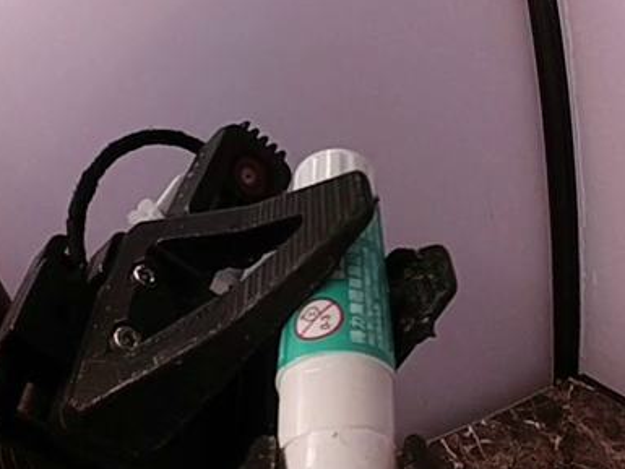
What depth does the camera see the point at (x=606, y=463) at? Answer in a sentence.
Looking through the camera, the point at (x=606, y=463) is about 559 mm away.
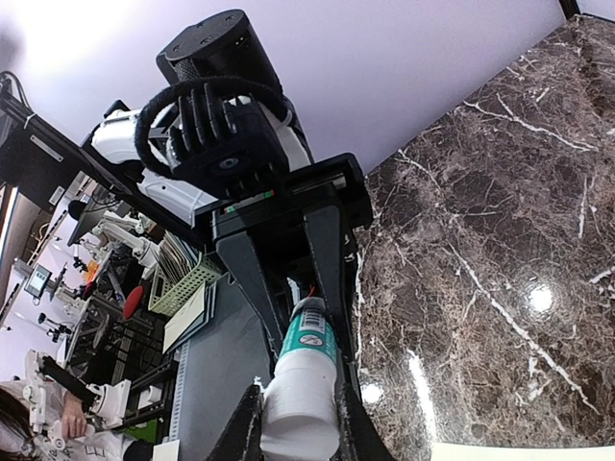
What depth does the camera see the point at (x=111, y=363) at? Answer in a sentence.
Looking through the camera, the point at (x=111, y=363) is about 2567 mm away.
